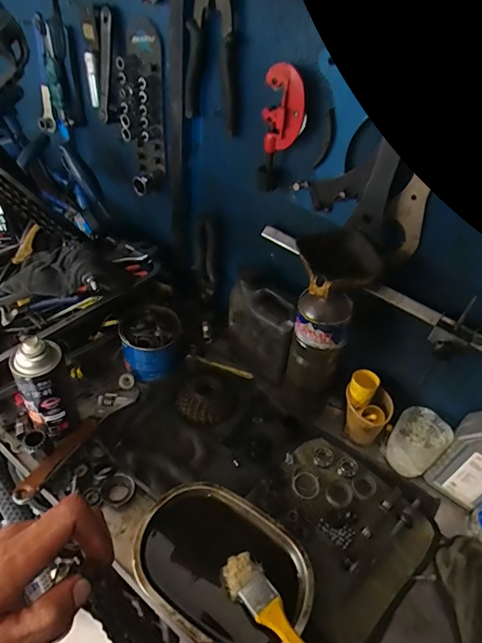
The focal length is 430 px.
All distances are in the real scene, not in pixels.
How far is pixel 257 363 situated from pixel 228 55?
46.1 cm

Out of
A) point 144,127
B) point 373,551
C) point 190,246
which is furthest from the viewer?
point 190,246

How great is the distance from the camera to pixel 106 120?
71.4 centimetres

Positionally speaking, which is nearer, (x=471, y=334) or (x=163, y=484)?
(x=471, y=334)

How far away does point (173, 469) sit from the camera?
63.4 centimetres

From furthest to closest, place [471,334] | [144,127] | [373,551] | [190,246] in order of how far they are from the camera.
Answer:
[190,246] → [144,127] → [373,551] → [471,334]

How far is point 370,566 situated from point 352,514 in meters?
0.065

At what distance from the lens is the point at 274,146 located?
557mm

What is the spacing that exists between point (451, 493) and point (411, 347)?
0.216 m

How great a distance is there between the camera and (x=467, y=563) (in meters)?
0.570

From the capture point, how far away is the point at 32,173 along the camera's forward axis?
0.874m

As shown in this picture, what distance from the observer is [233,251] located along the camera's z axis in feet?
2.284

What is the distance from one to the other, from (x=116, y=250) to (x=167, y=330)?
0.210m

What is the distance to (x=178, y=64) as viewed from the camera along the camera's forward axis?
0.591 meters

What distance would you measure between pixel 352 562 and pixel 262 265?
42.9cm

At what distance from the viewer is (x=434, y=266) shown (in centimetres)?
53.3

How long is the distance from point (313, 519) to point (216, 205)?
1.610 feet

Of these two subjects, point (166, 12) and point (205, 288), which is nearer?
point (166, 12)

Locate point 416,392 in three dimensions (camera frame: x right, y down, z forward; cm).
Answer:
(27.2, 11.0, 66.9)

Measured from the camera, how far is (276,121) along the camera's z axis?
1.738 ft

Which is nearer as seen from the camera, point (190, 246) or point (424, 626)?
point (424, 626)

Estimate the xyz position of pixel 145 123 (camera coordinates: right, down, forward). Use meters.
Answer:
(-0.148, -0.307, 0.671)

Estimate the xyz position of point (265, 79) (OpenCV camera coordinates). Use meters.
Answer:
(0.029, -0.286, 0.512)
